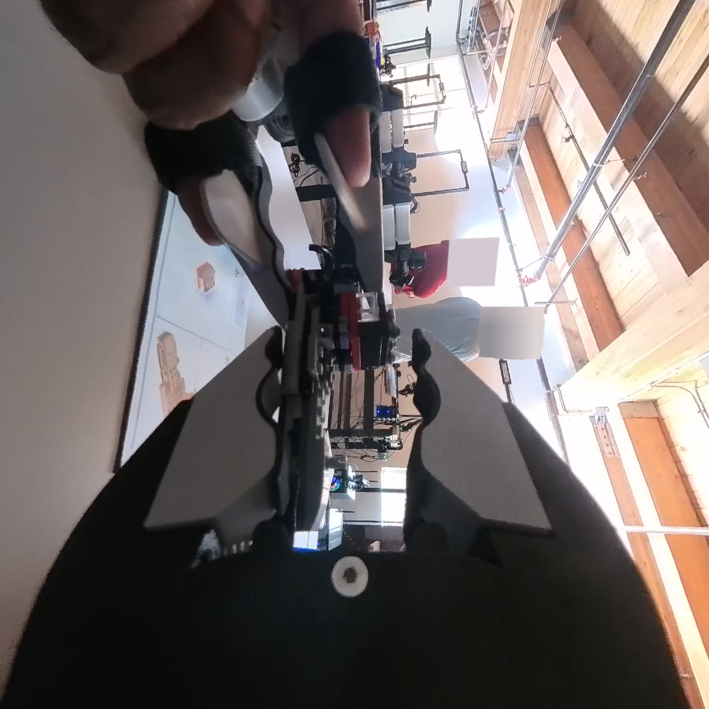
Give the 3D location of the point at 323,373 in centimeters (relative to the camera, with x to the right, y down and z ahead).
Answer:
(-1.3, 0.8, 13.1)

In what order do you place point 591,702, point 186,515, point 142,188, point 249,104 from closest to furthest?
point 591,702, point 186,515, point 249,104, point 142,188

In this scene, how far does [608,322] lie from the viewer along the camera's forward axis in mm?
3626

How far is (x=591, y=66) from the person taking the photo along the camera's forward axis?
3811 mm

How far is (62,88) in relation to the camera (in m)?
0.158

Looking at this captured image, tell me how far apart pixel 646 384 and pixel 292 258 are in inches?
138.88

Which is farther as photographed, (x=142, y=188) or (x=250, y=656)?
(x=142, y=188)

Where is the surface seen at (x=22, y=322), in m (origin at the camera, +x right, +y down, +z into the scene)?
(-0.145, -0.014, 0.136)

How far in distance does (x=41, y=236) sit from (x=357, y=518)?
147.13 inches

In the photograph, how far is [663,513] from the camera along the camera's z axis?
2.756m

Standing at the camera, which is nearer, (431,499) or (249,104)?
(431,499)

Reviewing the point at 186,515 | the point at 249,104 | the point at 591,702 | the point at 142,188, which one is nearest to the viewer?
the point at 591,702

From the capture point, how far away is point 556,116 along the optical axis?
184.98 inches

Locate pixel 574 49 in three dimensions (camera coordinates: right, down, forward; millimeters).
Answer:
(2733, -3775, 4020)

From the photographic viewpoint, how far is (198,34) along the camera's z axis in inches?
3.41

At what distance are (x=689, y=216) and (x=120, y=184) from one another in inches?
157.29

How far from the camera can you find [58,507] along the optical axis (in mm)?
146

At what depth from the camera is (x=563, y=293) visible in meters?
4.248

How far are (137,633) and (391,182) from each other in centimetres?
134.5

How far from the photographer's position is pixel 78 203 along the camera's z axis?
0.163m

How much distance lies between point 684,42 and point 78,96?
4656mm

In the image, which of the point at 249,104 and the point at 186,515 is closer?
the point at 186,515

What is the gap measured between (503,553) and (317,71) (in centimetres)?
14.7
